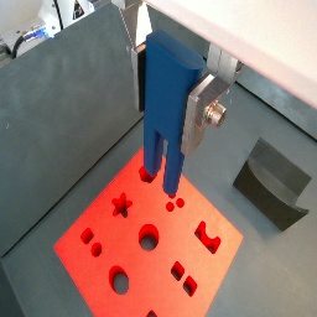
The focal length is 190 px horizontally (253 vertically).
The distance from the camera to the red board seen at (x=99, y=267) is 31 centimeters.
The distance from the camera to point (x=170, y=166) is 17 centimeters.
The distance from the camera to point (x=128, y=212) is 35 centimeters.
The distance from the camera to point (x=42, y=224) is 38 centimeters.
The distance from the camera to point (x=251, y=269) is 36 centimeters.
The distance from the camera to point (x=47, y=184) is 39 centimeters.
